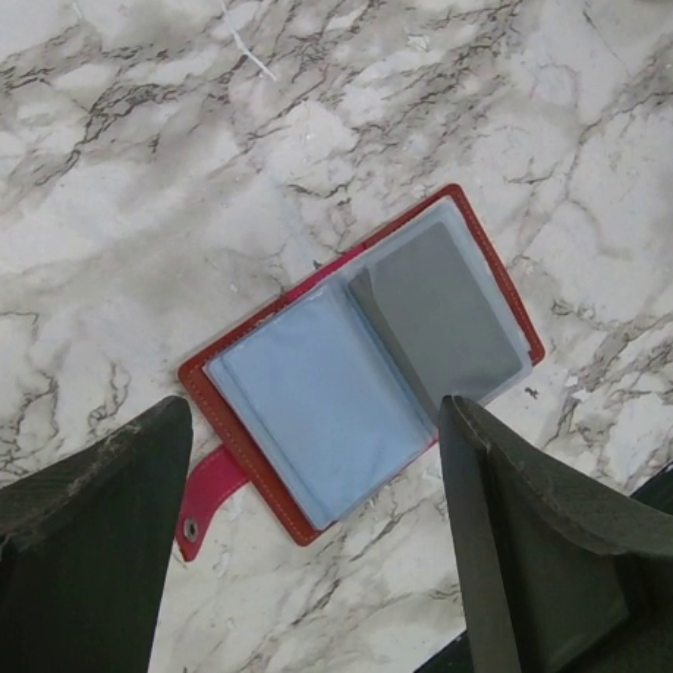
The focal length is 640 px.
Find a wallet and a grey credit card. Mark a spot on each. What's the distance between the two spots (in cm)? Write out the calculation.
Wallet: pixel (401, 330), depth ≈ 29.2 cm
Grey credit card: pixel (418, 293), depth ≈ 29.2 cm
Gap across the image ≈ 1.9 cm
Depth gap = 29.2 - 29.2 = 0.0 cm
Straight-line distance = √(gap across the image² + depth gap²) = √(1.9² + 0.0²) = 1.9 cm
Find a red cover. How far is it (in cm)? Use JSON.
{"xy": [211, 483], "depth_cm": 27.9}
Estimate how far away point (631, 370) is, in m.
0.358
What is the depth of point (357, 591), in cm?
31.2
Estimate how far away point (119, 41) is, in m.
0.251
